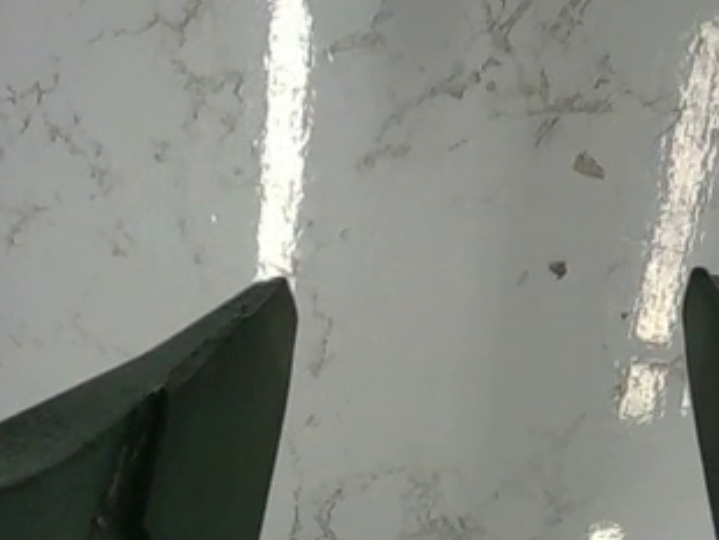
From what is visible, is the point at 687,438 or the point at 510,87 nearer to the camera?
the point at 510,87

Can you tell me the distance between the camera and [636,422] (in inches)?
11.70

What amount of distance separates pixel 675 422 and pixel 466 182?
0.109 meters

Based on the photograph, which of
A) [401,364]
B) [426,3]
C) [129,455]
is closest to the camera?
[129,455]

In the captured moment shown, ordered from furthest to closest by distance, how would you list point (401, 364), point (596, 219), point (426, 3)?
point (401, 364) → point (596, 219) → point (426, 3)

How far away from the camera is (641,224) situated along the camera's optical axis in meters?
0.269

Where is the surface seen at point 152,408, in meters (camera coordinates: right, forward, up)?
(-0.020, 0.097, -0.014)

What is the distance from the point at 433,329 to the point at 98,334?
0.341ft

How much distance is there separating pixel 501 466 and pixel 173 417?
0.225 metres

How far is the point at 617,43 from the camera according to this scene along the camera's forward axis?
24.8 centimetres

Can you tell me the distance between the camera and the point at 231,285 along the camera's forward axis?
0.289m

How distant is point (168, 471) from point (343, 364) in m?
0.199

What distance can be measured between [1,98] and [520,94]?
0.485ft

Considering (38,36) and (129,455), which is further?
(38,36)

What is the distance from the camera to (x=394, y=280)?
0.284 metres

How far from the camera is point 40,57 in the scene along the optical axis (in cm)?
26.6

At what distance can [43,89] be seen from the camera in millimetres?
270

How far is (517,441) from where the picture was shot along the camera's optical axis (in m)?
0.303

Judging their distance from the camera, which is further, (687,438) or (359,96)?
(687,438)

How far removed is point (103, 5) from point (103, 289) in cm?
8.6

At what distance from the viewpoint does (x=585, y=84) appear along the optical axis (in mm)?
253

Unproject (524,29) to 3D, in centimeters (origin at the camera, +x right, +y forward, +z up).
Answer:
(4.6, 24.9, 6.8)

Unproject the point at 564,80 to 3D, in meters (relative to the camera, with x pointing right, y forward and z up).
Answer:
(0.059, 0.253, 0.054)
